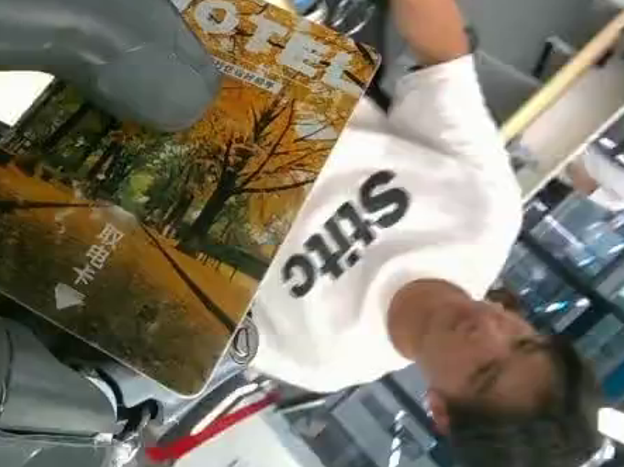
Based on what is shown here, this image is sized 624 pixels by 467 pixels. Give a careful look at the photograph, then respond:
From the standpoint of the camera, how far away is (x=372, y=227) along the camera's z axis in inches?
35.98

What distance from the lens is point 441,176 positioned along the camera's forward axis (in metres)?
0.926

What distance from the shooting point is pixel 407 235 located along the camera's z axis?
91.7 cm

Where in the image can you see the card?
[152, 187]

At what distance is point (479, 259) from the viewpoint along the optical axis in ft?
3.019
